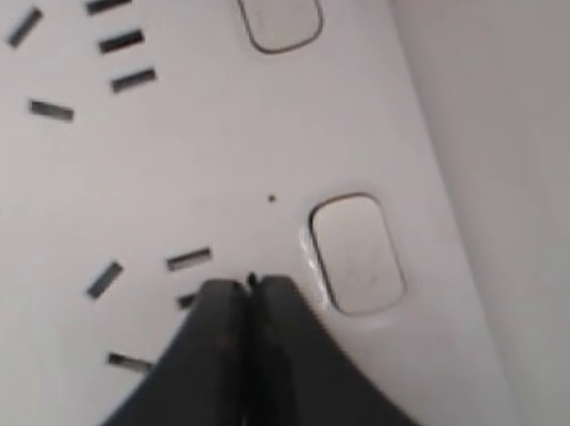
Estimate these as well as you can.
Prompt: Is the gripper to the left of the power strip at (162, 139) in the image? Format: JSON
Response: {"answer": false}

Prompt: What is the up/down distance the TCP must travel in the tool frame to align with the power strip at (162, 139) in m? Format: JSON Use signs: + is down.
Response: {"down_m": -0.032}

